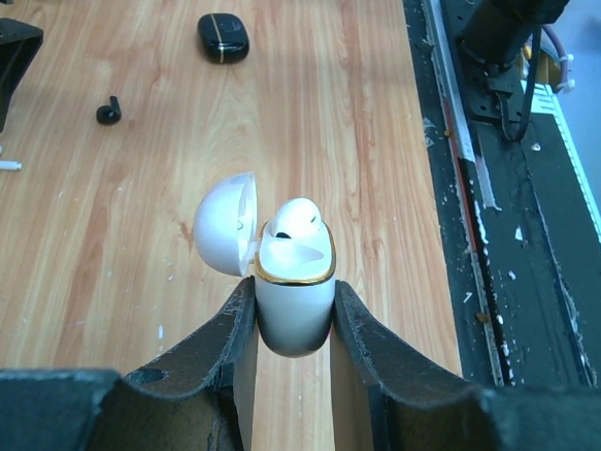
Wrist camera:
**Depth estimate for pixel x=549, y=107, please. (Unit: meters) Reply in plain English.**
Looking through the camera, pixel x=549, y=107 is about 0.482 meters away.

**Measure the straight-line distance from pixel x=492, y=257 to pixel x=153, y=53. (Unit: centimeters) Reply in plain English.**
The straight-line distance between pixel x=492, y=257 and pixel x=153, y=53 is 34.9 centimeters.

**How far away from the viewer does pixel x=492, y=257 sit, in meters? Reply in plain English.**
Pixel x=492, y=257 lies at roughly 0.371 meters from the camera.

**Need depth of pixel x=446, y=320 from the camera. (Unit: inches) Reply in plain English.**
From the viewpoint of this photo, pixel x=446, y=320 is 13.1 inches away.

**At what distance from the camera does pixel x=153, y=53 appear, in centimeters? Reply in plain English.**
Pixel x=153, y=53 lies at roughly 40.8 centimeters from the camera.

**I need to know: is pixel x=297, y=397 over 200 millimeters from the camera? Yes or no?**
Yes

